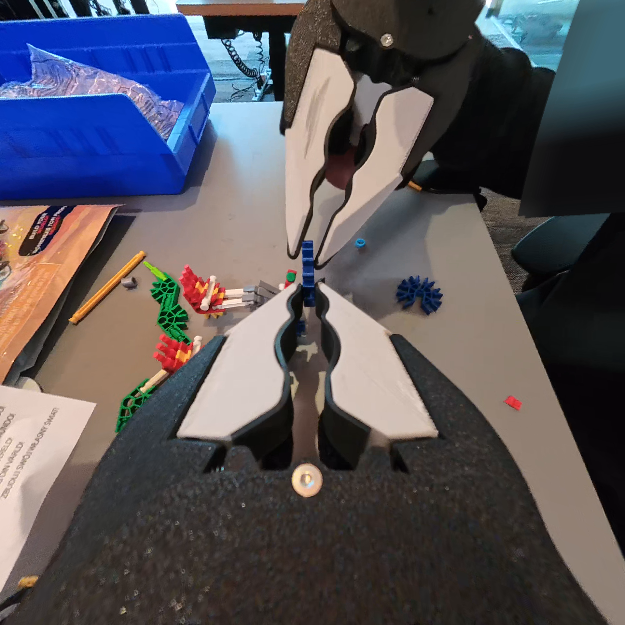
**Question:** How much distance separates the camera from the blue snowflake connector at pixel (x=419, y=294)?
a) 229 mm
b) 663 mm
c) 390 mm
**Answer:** a

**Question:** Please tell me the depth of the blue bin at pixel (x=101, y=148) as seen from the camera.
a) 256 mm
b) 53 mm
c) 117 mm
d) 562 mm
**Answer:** a

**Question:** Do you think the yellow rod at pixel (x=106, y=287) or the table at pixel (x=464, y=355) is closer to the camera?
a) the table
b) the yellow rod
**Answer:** a

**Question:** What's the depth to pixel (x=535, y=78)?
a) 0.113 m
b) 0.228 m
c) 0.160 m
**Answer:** b

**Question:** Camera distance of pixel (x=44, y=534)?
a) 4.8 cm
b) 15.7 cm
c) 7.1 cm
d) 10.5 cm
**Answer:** b

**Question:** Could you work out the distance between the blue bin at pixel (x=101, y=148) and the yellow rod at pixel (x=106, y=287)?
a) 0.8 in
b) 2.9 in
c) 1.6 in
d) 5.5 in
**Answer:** d

